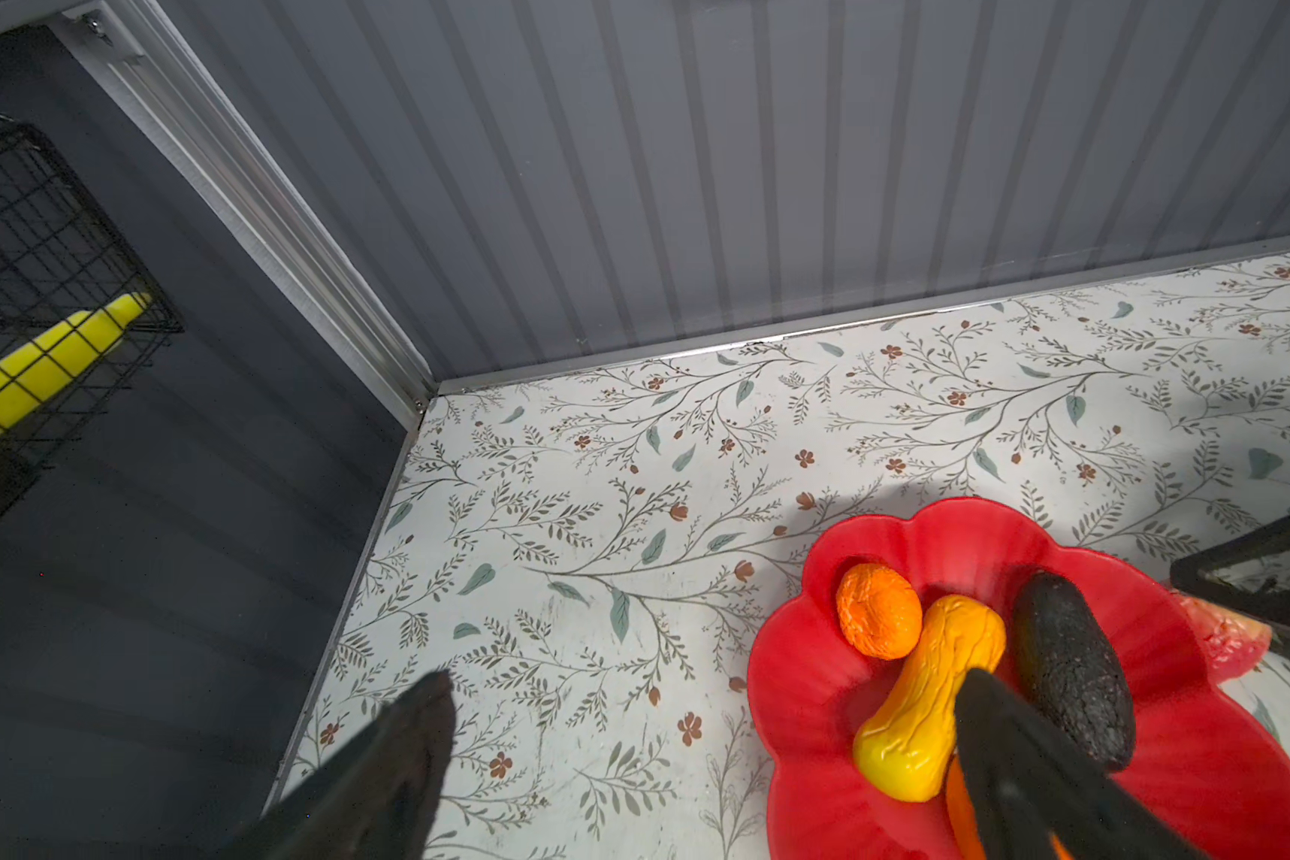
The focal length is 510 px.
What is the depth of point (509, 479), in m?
0.48
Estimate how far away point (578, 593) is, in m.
0.40
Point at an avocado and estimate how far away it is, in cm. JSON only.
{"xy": [1070, 670], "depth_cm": 27.1}
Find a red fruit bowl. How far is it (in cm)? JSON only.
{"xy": [1209, 773], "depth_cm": 24.8}
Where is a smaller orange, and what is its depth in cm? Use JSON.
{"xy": [879, 607], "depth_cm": 30.3}
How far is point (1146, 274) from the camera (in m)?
0.51
